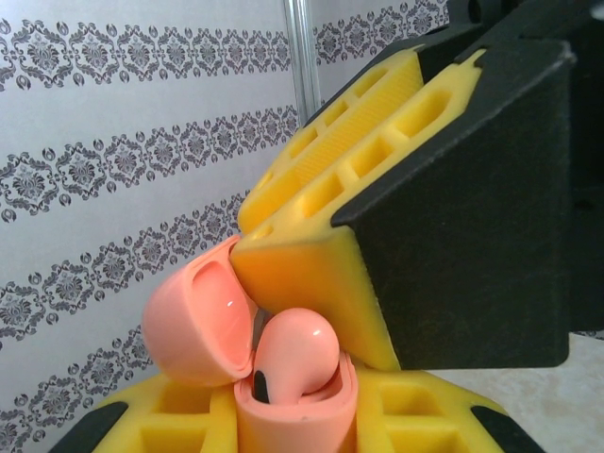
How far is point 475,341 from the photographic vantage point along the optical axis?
0.068 m

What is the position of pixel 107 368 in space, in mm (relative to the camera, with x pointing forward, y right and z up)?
(511, -262, -193)

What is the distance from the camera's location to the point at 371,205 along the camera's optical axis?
0.055m

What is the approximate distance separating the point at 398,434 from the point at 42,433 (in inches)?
22.06

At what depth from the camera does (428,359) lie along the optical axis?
7.1 cm

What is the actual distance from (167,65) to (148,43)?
0.036 meters

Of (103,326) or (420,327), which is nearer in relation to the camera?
(420,327)

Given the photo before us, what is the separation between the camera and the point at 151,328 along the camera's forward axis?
0.214ft

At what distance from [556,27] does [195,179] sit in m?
0.579

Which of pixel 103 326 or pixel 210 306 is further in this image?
pixel 103 326

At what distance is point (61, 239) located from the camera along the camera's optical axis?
0.451 m

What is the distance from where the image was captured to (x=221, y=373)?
0.216 feet

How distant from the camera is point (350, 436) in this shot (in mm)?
63

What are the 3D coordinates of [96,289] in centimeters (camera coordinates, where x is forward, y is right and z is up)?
(49.0, -26.5, -7.9)

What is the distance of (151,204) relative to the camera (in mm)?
540

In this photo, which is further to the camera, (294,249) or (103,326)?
(103,326)

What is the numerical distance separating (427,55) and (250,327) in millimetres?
76
